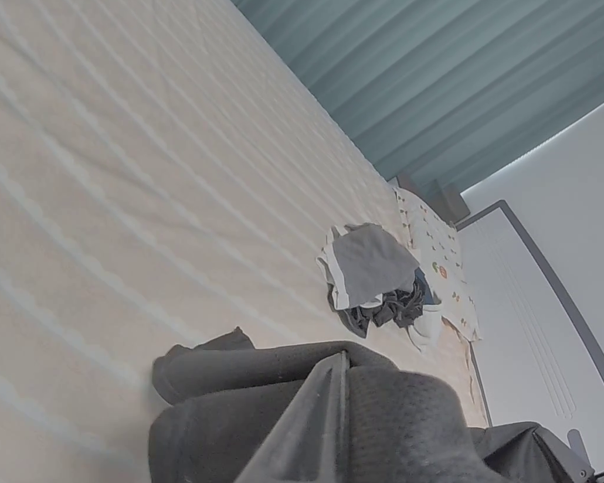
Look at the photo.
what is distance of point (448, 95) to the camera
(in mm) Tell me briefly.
The distance from the camera to point (448, 95) is 1424 millimetres.
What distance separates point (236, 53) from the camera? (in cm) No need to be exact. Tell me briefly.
From where the picture was taken, point (236, 53) is about 84 centimetres away.
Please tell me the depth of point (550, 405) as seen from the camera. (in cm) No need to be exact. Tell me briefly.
Point (550, 405) appears at a camera distance of 70 centimetres.
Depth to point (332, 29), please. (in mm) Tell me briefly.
The camera is separated from point (332, 29) by 1329 millimetres.
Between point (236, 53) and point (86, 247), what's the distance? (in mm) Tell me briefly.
Measured point to point, point (236, 53) and point (86, 247) are 797 millimetres apart.
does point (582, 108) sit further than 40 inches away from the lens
yes
